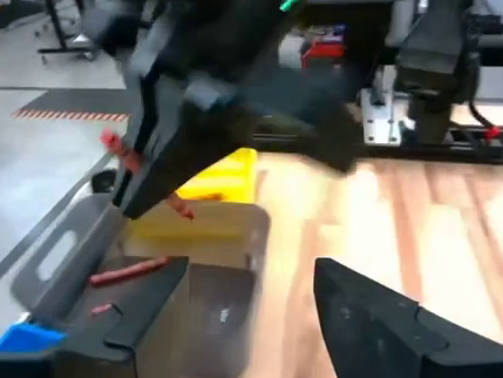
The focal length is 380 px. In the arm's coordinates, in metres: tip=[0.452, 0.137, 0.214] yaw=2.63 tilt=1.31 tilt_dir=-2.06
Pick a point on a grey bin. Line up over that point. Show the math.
Grey bin: pixel (63, 257)
Going straight down, the gripper lands: below the picture
Gap right in the picture ≈ -0.175 m
Gap up in the picture ≈ 0.189 m
Picture right, in the arm's axes = (cos(yaw), sin(yaw)) = (cos(2.63), sin(2.63)) = (-0.872, 0.490)
Picture up, in the arm's axes = (-sin(yaw), cos(yaw)) = (-0.490, -0.872)
Move = gap right × picture right + gap up × picture up = -0.175 × (-0.872, 0.490) + 0.189 × (-0.490, -0.872) = (0.060, -0.251) m
Target = tip + move = (0.452, 0.137) + (0.060, -0.251) = (0.512, -0.114) m
Length of the move = √(0.060² + (-0.251)²) = 0.258 m
Lined up already (within 0.02 m)? 0.258 ≥ 0.02, so no
